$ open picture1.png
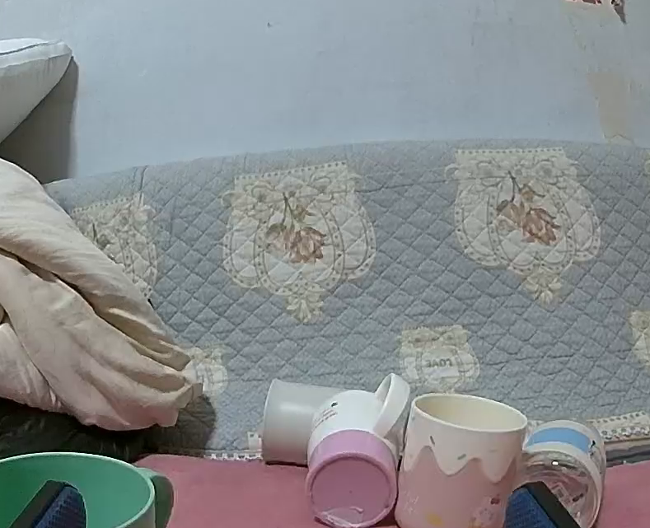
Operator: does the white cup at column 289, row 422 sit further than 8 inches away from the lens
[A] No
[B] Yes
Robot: [B] Yes
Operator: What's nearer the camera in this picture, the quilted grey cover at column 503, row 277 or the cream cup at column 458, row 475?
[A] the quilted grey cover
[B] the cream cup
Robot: [B] the cream cup
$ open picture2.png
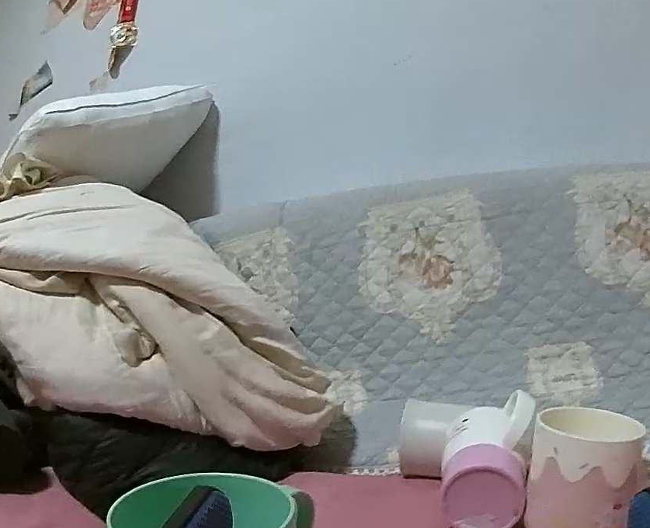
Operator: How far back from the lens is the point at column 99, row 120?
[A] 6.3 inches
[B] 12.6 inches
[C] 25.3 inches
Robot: [C] 25.3 inches
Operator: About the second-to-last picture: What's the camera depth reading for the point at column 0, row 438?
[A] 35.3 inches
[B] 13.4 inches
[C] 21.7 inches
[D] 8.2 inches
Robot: [B] 13.4 inches
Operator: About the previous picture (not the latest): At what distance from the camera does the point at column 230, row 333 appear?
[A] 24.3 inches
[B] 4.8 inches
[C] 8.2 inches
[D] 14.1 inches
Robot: [A] 24.3 inches
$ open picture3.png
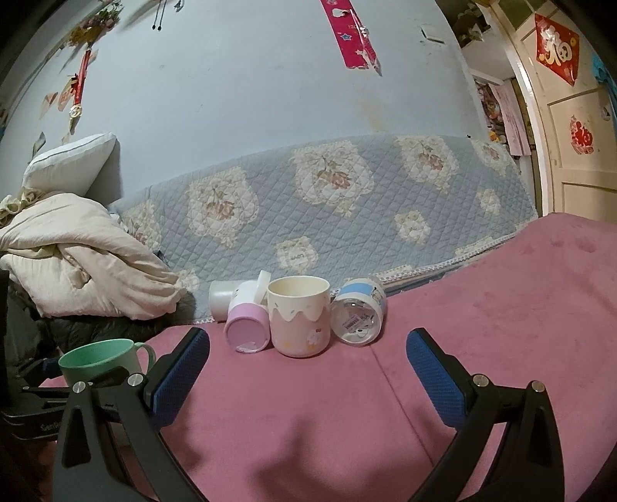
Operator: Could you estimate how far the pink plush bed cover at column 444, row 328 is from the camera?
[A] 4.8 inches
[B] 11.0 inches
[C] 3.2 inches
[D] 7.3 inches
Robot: [B] 11.0 inches
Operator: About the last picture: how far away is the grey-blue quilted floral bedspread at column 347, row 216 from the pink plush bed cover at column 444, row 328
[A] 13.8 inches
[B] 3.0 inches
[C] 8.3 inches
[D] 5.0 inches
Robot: [A] 13.8 inches
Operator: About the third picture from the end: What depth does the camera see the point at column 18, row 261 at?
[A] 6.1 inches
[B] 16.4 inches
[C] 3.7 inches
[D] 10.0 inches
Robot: [B] 16.4 inches
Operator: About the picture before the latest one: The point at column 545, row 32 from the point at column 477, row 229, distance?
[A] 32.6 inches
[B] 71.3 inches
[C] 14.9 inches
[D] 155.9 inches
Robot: [C] 14.9 inches
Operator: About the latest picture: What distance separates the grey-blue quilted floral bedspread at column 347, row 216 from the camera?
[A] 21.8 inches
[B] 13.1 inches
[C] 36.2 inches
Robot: [A] 21.8 inches
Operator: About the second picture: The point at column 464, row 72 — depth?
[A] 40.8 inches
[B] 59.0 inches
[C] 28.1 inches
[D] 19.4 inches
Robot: [C] 28.1 inches
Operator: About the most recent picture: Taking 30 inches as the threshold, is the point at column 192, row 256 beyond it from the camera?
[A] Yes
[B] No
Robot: [B] No
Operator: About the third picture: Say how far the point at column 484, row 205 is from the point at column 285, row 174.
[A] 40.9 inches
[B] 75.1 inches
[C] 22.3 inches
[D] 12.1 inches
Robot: [C] 22.3 inches
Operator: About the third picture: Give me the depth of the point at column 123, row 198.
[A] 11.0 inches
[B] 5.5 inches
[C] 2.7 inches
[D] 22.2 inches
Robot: [D] 22.2 inches
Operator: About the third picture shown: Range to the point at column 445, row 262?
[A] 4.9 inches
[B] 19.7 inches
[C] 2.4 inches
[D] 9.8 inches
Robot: [B] 19.7 inches
